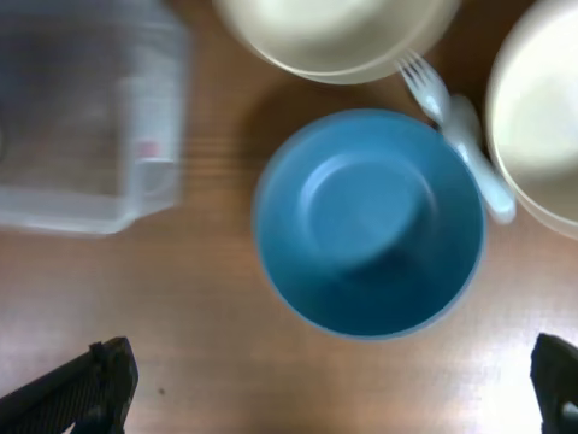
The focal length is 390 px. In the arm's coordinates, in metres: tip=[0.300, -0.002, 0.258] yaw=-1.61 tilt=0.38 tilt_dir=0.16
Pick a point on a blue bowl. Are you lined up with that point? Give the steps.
Blue bowl: at (369, 217)
Where the gripper would land: (347, 238)
Error right in the image ~ 0.019 m
Error up in the image ~ 0.019 m
Image right, in the arm's axes = (cos(yaw), sin(yaw)) = (cos(-1.61), sin(-1.61)) = (-0.039, -0.999)
Image up, in the arm's axes = (-sin(yaw), cos(yaw)) = (0.999, -0.039)
Move = error right * image right + error up * image up = 0.019 * (-0.039, -0.999) + 0.019 * (0.999, -0.039) = (0.018, -0.020) m
New position = tip + move = (0.300, -0.002) + (0.018, -0.020) = (0.318, -0.022) m
Length of the move = sqrt(0.018**2 + (-0.020)**2) = 0.027 m
Lined up (within 0.02 m)? 0.027 >= 0.02, so no
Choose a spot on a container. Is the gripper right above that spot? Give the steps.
Container: at (82, 78)
Where the gripper would land: (347, 238)
Error right in the image ~ -0.256 m
Error up in the image ~ 0.148 m
Image right, in the arm's axes = (cos(yaw), sin(yaw)) = (cos(-1.61), sin(-1.61)) = (-0.039, -0.999)
Image up, in the arm's axes = (-sin(yaw), cos(yaw)) = (0.999, -0.039)
Move = error right * image right + error up * image up = -0.256 * (-0.039, -0.999) + 0.148 * (0.999, -0.039) = (0.158, 0.250) m
New position = tip + move = (0.300, -0.002) + (0.158, 0.250) = (0.458, 0.248) m
Length of the move = sqrt(0.158**2 + 0.250**2) = 0.296 m
Lined up (within 0.02 m)? 0.296 >= 0.02, so no
